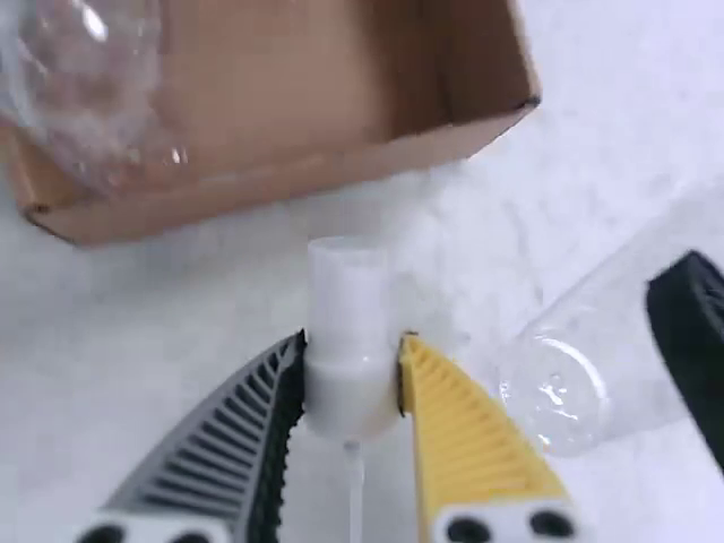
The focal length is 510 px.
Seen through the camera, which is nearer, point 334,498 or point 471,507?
point 471,507

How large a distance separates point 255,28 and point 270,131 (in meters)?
0.04

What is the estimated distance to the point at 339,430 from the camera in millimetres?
115

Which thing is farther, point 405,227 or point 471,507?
point 405,227

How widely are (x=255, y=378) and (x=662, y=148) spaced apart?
226 mm

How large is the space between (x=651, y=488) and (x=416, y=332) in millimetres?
119

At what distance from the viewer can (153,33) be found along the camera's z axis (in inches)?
7.37

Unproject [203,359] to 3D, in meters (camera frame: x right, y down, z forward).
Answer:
(-0.056, 0.030, 0.180)

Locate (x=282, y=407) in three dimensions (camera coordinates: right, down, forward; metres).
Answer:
(-0.016, 0.027, 0.103)

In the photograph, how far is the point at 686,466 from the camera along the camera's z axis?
217mm

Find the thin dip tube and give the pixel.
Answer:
(353, 488)

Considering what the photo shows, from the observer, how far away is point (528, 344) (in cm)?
21.0

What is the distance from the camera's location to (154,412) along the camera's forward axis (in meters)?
0.17

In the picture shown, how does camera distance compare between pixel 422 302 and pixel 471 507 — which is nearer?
pixel 471 507

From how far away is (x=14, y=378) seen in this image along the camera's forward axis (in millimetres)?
166

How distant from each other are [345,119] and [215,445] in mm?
147

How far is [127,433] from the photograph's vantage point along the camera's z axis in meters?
0.17

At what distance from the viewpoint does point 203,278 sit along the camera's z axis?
0.605 ft
